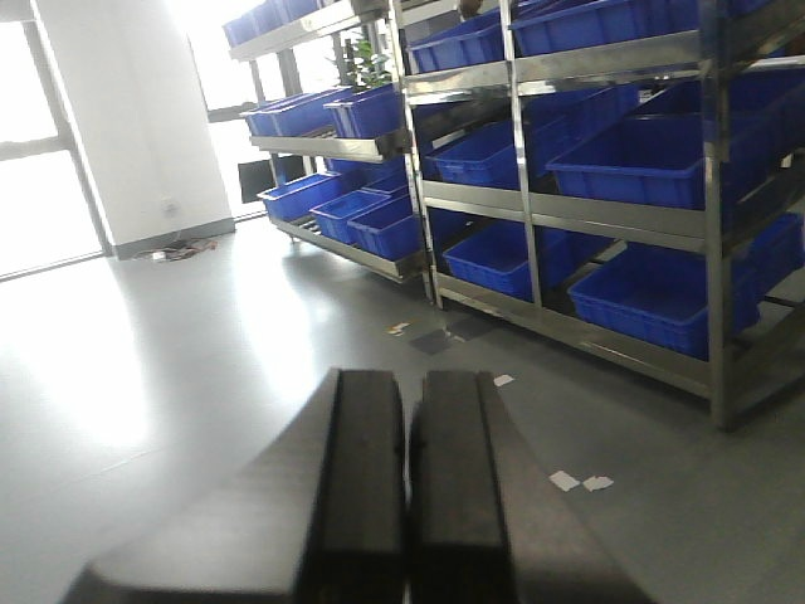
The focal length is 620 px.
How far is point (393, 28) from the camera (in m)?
2.235
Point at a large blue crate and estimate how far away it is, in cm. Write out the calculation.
Position in the image: (370, 113)
Endpoints: (360, 93), (372, 137)
Apparent span = sqrt((372 - 360)^2 + (137 - 93)^2) = 46 px
Actual span ≈ 20.4 cm
Depth = focal length * actual span / apparent span = 620 * 20.4 / 46 = 275.0 cm
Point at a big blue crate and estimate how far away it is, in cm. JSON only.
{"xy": [647, 295], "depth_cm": 201.2}
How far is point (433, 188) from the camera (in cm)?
244.7
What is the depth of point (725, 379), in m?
1.554
